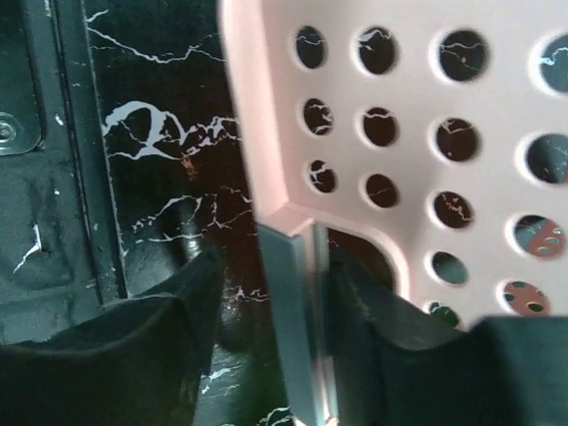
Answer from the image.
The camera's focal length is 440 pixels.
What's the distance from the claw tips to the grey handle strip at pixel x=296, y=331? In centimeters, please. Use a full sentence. The straight-line distance between the gripper tips and the grey handle strip at pixel x=296, y=331 is 3 cm.
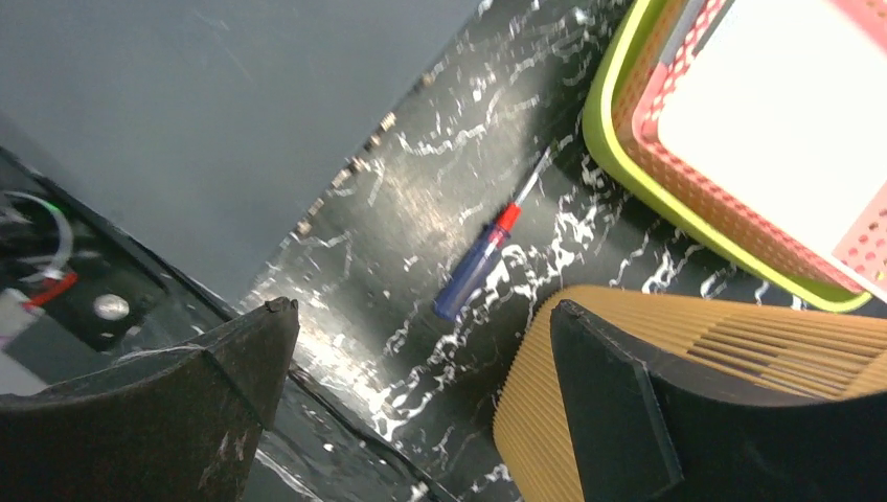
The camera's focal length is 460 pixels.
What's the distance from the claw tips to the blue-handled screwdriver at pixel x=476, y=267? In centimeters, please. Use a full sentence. The straight-line distance between the gripper tips and the blue-handled screwdriver at pixel x=476, y=267 is 26 cm.
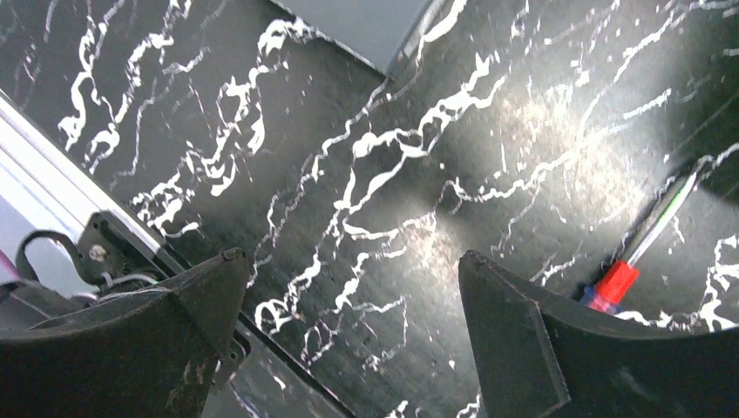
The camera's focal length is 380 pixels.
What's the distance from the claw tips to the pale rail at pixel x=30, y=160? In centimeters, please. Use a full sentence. The straight-line distance between the gripper tips and the pale rail at pixel x=30, y=160 is 40 cm.
